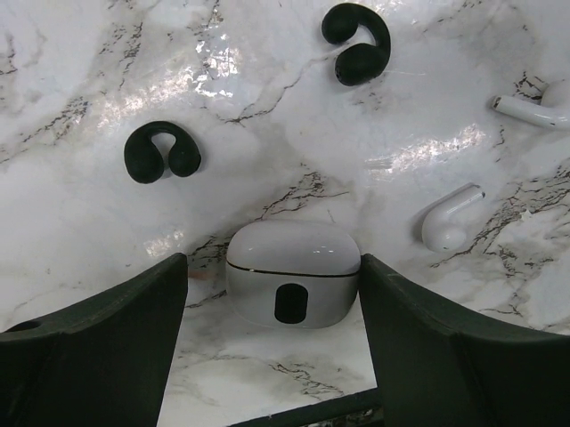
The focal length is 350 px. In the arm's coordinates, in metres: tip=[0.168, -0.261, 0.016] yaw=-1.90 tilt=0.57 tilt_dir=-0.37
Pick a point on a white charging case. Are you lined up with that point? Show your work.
White charging case: pixel (291, 270)
Where the gripper would land: (272, 261)
Offset right in the image ≈ 0.007 m
Offset up in the image ≈ 0.004 m
Image right, in the arm's axes = (cos(yaw), sin(yaw)) = (cos(-1.90), sin(-1.90)) = (-0.323, -0.946)
Image up, in the arm's axes = (-sin(yaw), cos(yaw)) = (0.946, -0.323)
Move = offset right · image right + offset up · image up = 0.007 · (-0.323, -0.946) + 0.004 · (0.946, -0.323) = (0.002, -0.008) m
Target = tip + move = (0.168, -0.261) + (0.002, -0.008) = (0.170, -0.269) m
Length of the move = √(0.002² + (-0.008)²) = 0.008 m
Lined up (within 0.02 m)? 0.008 < 0.02, so yes
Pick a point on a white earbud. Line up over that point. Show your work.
White earbud: pixel (442, 236)
Where the gripper would land: (272, 261)
Offset right in the image ≈ 0.068 m
Offset up in the image ≈ 0.014 m
Image right, in the arm's axes = (cos(yaw), sin(yaw)) = (cos(-1.90), sin(-1.90)) = (-0.323, -0.946)
Image up, in the arm's axes = (-sin(yaw), cos(yaw)) = (0.946, -0.323)
Move = offset right · image right + offset up · image up = 0.068 · (-0.323, -0.946) + 0.014 · (0.946, -0.323) = (-0.009, -0.069) m
Target = tip + move = (0.168, -0.261) + (-0.009, -0.069) = (0.159, -0.330) m
Length of the move = √((-0.009)² + (-0.069)²) = 0.070 m
Lined up before moving (within 0.02 m)? 0.070 ≥ 0.02, so no
